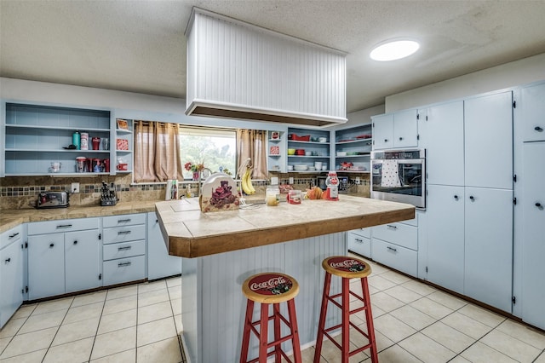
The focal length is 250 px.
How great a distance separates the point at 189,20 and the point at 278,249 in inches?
71.5

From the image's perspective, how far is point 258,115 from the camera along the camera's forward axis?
7.37 ft

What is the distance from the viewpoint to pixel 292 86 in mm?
2104

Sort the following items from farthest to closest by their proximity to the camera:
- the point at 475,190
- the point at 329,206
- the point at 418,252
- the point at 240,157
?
the point at 240,157 → the point at 418,252 → the point at 475,190 → the point at 329,206

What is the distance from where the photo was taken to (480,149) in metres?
2.56

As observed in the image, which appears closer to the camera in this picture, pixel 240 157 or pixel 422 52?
pixel 422 52

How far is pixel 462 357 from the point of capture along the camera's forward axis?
74.8 inches

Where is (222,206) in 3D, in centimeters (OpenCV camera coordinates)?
(-34, 17, 167)

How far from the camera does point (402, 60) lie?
2510 mm

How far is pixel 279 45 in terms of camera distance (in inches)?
79.7

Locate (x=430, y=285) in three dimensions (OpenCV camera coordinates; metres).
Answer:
(1.96, 1.29, 3.06)

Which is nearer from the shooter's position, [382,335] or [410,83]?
[382,335]

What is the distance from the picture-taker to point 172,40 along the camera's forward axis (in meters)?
2.12

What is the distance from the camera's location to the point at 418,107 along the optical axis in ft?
10.2

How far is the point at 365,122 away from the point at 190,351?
4222 millimetres

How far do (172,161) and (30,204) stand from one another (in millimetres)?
1751

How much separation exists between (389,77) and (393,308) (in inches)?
104

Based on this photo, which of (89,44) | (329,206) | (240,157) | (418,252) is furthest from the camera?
(240,157)

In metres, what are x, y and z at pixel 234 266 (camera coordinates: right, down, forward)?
(-0.26, 0.57, 1.67)

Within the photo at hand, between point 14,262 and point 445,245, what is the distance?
4.55 meters

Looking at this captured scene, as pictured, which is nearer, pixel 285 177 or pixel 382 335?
pixel 382 335

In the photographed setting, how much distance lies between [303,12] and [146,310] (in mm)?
3054

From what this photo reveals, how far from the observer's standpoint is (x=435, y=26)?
1907 millimetres
